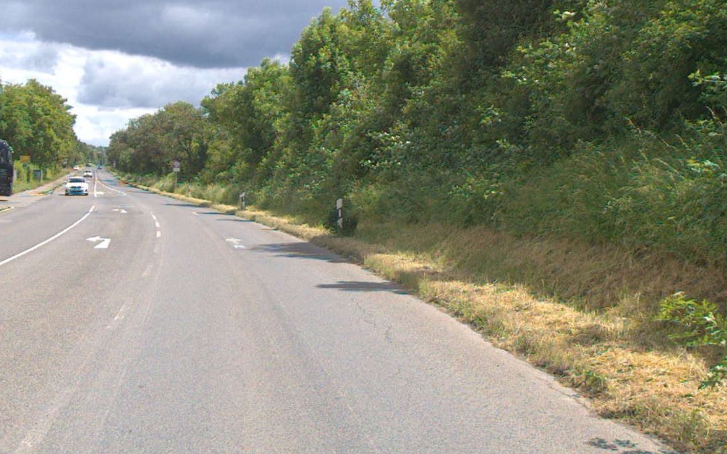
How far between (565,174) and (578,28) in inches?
153

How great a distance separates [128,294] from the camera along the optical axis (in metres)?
13.6

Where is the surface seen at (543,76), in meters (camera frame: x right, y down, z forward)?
(3.36, -2.68, 19.88)

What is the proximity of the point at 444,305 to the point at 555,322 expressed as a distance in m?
2.87

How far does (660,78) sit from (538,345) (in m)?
6.12

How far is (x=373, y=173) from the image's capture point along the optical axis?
31.7 meters

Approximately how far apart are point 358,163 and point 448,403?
1028 inches

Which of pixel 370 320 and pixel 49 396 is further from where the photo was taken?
pixel 370 320

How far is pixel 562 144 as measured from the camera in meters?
16.5

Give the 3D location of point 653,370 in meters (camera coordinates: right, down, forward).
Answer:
(2.06, 0.97, 7.76)

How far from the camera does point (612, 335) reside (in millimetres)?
9363

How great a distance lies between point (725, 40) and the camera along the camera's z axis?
13.5 m

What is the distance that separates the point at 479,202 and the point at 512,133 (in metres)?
2.59

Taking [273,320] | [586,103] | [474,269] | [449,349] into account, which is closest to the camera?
[449,349]

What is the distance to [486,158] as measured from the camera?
20.5 m

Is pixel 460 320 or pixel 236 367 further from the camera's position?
pixel 460 320

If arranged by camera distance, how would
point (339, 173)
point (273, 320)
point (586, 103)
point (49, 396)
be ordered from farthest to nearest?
point (339, 173) → point (586, 103) → point (273, 320) → point (49, 396)

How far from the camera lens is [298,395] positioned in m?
7.51

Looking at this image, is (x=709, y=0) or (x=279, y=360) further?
(x=709, y=0)

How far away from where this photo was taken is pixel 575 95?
17.1 m

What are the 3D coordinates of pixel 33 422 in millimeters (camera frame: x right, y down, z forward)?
(-2024, 1150, 6433)

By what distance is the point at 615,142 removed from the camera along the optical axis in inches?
585

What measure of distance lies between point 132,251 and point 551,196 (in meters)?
9.87
